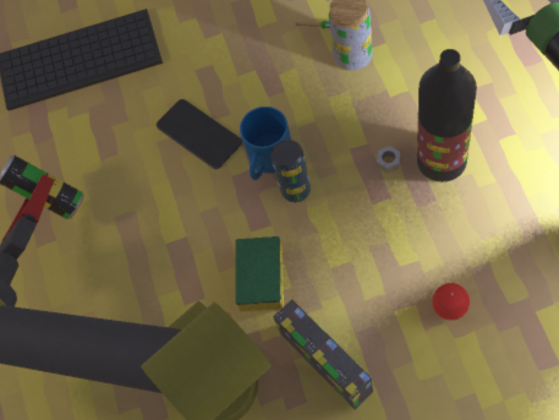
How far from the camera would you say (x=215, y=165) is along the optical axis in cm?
157.7

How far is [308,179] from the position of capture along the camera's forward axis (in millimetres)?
1506

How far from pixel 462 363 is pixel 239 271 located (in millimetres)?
388

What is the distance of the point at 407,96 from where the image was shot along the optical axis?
5.243 ft

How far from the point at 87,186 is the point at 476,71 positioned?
73.5 cm

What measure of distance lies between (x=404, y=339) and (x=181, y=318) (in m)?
0.38

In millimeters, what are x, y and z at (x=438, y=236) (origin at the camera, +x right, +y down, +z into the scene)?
(268, 45, 1474)

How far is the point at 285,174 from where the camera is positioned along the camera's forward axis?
1.44m

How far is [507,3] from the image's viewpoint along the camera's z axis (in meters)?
1.66

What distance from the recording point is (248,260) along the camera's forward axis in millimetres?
1456

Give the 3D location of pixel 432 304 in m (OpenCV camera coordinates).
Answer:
(0.244, 0.151, 1.400)

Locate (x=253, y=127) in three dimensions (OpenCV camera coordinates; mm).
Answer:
(-45, -144, 1561)

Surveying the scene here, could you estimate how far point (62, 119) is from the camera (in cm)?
167.0

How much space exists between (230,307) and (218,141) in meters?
0.31

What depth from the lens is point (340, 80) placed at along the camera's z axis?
5.350 ft

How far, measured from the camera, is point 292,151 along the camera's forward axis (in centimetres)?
142.6
